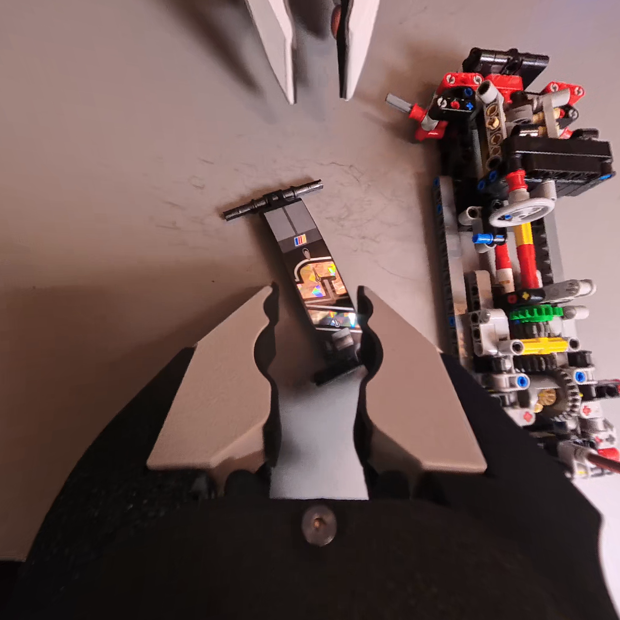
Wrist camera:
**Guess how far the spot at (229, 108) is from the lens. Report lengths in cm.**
17 cm

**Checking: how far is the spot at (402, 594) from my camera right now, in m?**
0.04 m

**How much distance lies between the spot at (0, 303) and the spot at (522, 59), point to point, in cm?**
29 cm

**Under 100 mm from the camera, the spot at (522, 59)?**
no

